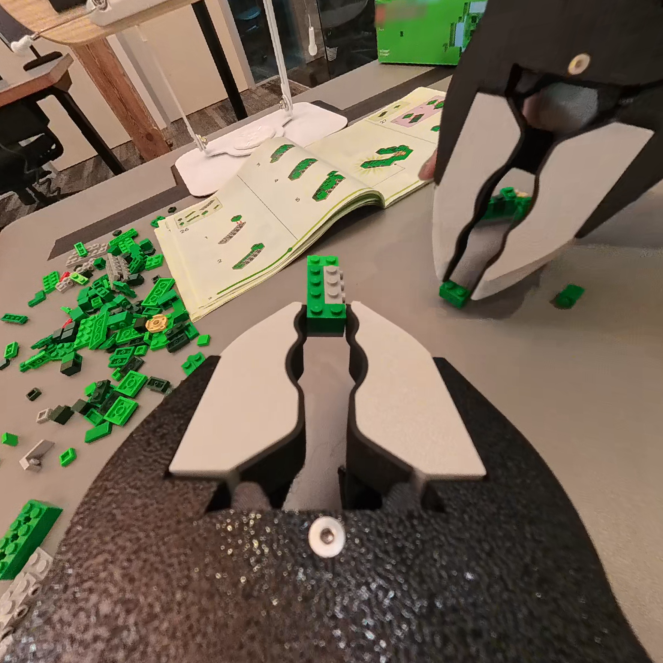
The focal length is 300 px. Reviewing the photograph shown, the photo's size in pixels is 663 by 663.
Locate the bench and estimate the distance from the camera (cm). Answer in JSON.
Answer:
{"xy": [534, 376], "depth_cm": 15.9}

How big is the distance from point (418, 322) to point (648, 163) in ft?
0.378

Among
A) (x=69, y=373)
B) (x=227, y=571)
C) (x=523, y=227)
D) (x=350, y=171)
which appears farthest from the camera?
(x=350, y=171)

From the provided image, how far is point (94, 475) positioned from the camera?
0.177m

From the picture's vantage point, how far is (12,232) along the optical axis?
0.425 metres

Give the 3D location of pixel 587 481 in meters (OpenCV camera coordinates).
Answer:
(0.106, 0.062, 0.130)

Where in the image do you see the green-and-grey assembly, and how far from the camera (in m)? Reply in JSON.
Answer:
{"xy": [324, 286], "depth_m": 0.141}

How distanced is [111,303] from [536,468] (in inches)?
12.67

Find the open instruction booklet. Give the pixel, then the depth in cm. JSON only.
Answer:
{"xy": [295, 201], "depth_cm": 27.4}

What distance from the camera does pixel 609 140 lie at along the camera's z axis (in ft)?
0.387

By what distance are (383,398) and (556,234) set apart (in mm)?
122

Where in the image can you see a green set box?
(423, 30)

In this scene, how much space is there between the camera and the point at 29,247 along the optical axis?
0.385 metres

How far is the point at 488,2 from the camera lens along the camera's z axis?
4.83 inches

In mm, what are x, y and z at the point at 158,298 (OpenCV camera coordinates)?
(-147, -28, 252)

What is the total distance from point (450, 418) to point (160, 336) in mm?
221

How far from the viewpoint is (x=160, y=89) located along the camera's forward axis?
9.278 ft

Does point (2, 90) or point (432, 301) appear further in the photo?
point (2, 90)

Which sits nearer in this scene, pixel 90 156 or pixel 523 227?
pixel 523 227

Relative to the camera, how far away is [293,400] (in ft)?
0.261

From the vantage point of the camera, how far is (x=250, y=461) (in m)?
0.065
